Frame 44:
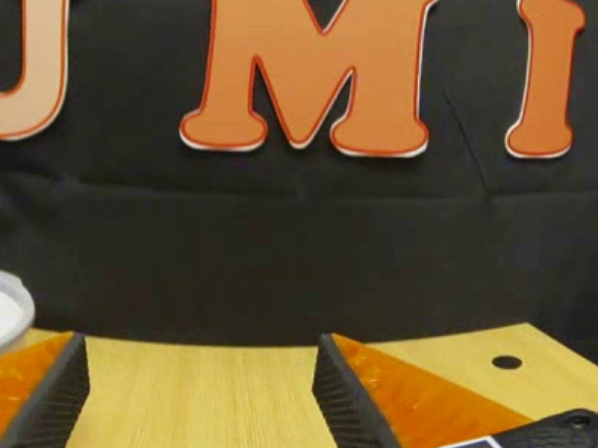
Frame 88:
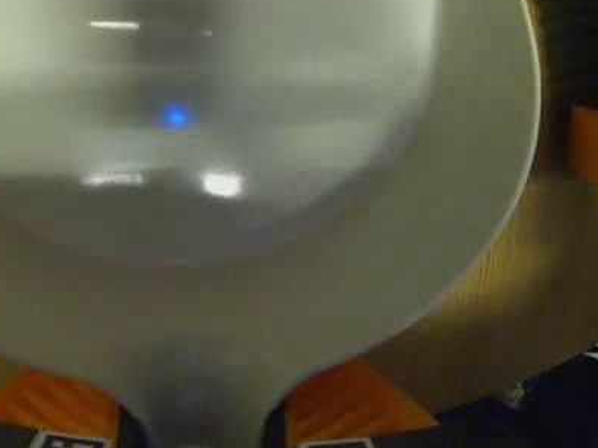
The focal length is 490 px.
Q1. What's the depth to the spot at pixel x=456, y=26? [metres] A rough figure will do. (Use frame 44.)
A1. 0.65 meters.

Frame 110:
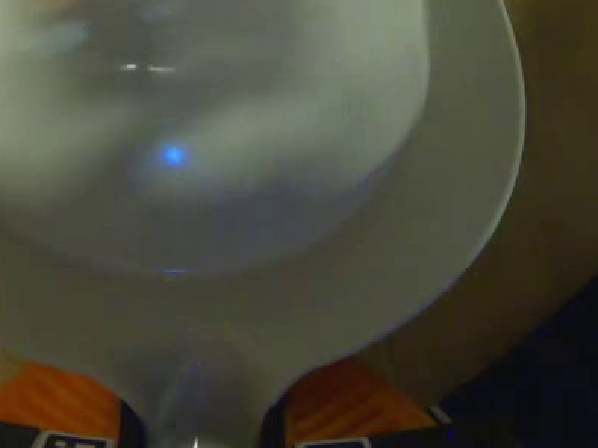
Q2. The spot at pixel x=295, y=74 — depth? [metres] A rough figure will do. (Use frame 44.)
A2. Somewhere near 0.63 meters.

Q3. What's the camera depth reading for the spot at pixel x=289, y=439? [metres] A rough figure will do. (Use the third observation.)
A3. I'd say 0.09 meters.

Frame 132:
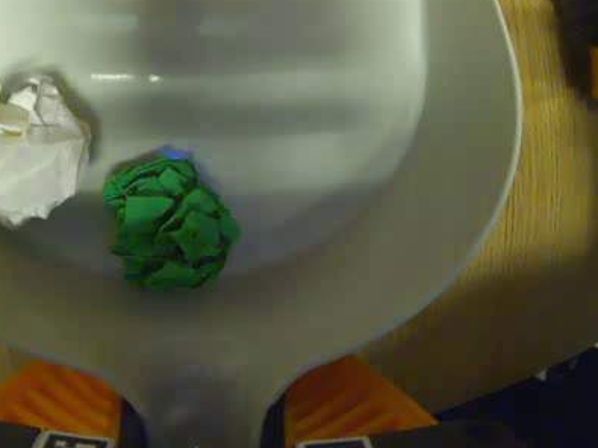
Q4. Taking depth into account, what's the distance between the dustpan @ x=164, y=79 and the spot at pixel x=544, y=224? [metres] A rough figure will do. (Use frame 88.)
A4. Roughly 0.18 meters in a straight line.

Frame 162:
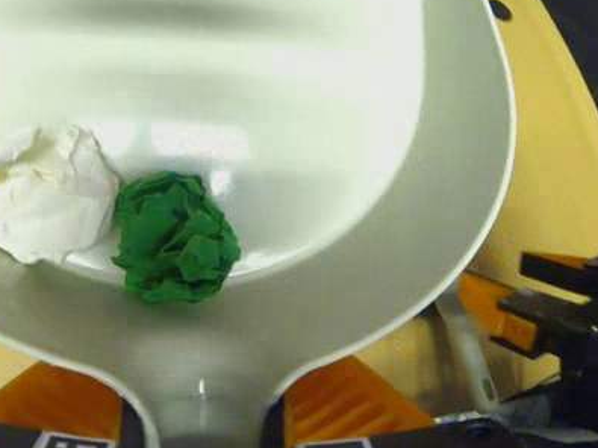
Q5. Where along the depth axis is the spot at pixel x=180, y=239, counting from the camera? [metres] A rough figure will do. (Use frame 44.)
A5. Its depth is about 0.69 meters.

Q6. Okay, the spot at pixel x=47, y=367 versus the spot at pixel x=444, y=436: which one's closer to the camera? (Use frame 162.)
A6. I'd say the spot at pixel x=444, y=436.

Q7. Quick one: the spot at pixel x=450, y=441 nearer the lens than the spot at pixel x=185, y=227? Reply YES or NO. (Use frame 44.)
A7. YES

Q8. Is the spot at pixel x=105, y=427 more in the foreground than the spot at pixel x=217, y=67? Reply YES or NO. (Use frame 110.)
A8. YES

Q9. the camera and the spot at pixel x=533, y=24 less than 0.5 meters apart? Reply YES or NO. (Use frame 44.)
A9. NO

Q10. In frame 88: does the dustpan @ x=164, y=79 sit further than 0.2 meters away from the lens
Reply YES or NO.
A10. NO

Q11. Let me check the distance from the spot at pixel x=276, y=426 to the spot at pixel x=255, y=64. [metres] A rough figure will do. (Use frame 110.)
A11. The distance is about 0.11 meters.

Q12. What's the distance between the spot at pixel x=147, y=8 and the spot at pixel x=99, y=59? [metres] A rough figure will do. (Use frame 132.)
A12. approx 0.02 meters

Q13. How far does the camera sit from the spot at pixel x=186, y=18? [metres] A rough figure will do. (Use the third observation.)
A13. 0.13 meters or so.

